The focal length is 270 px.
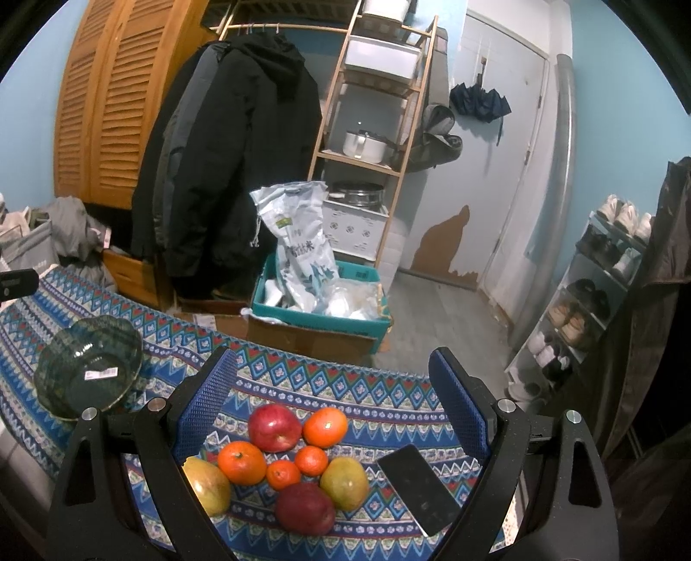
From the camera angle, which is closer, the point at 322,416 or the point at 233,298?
the point at 322,416

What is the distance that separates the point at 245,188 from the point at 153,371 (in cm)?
50.2

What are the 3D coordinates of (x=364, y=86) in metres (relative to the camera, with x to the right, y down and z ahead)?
(0.119, -0.766, 0.852)

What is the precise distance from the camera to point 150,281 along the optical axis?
848 mm

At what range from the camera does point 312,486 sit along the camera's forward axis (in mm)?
242

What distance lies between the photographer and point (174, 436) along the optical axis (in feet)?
0.20

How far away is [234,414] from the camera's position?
348mm

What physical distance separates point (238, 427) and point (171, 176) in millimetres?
636

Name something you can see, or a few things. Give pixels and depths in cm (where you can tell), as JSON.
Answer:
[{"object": "shoe rack", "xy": [596, 294]}, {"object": "black phone", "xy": [417, 488], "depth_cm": 28.6}, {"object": "bowl", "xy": [89, 367]}, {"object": "teal bin", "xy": [320, 311], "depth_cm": 67.8}, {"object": "dark red apple", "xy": [305, 508]}]

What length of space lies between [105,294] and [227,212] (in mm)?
415

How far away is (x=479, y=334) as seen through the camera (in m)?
1.35

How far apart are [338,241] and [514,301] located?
135.9cm

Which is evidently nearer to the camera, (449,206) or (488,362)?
(488,362)

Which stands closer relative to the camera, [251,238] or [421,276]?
[251,238]

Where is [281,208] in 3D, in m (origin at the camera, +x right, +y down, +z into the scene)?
(-0.130, -0.174, 0.633)

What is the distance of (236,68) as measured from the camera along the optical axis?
0.51 metres

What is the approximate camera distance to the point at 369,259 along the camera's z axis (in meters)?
0.90

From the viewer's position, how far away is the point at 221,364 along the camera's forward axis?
0.10 m
